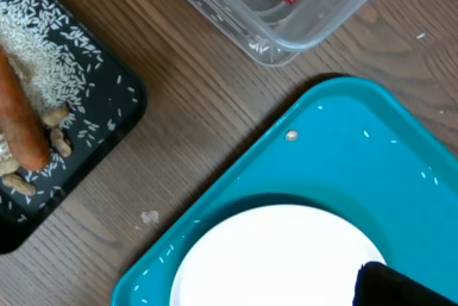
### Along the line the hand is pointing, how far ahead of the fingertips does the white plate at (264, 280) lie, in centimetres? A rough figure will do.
18 cm

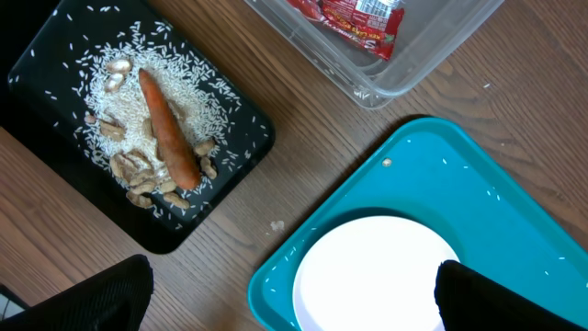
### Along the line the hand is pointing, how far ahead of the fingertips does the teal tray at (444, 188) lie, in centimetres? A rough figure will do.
21 cm

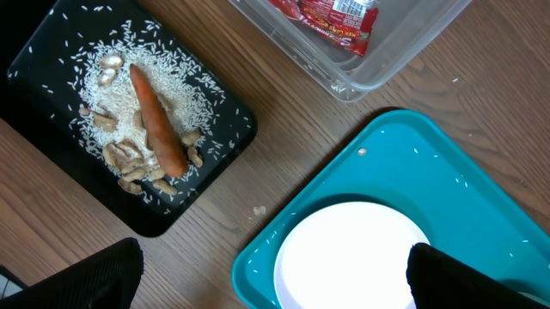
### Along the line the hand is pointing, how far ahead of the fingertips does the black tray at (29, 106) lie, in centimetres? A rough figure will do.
24 cm

